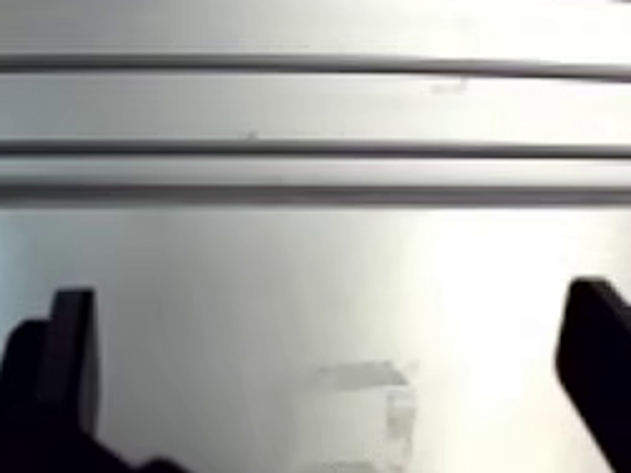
depth reading for the surface at (604, 49) ... 550 mm
distance from the surface at (443, 157) to the surface at (38, 164) ... 235 mm
measured distance the surface at (604, 49) to the surface at (187, 398) ... 334 mm
the surface at (252, 197) z distance from camera ... 552 mm
sensor-to-surface at (187, 398) distance ... 600 mm
the surface at (443, 157) depth (from camera) ... 566 mm
the surface at (38, 164) z distance from camera ... 530 mm
